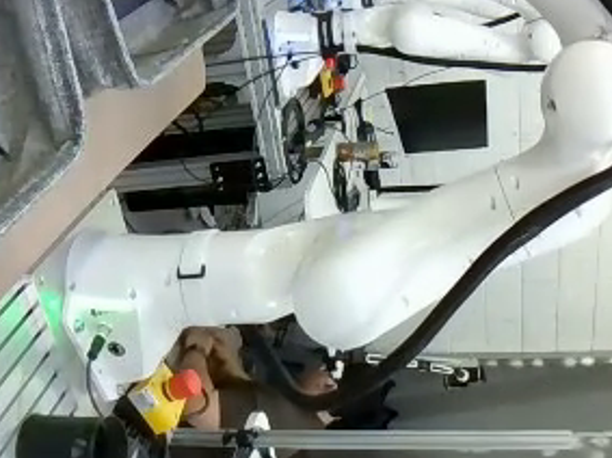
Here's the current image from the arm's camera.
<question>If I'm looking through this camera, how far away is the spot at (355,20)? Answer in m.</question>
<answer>2.048 meters</answer>
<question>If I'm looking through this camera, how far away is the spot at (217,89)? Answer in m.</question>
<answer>2.382 meters</answer>
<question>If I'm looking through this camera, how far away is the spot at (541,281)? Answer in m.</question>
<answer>3.797 meters</answer>
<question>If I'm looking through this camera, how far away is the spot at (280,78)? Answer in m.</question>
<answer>1.949 meters</answer>
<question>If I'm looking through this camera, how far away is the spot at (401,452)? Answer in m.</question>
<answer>3.634 meters</answer>
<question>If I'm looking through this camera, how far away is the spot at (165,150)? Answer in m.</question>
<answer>2.238 meters</answer>
